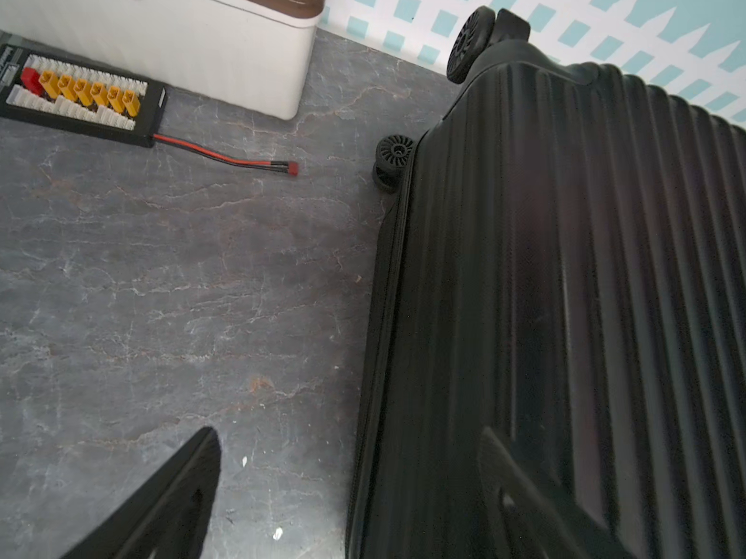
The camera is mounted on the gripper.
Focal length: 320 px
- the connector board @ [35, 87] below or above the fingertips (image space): above
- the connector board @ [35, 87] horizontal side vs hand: left
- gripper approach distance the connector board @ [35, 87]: 27.3 cm
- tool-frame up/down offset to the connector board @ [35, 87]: up 9.3 cm
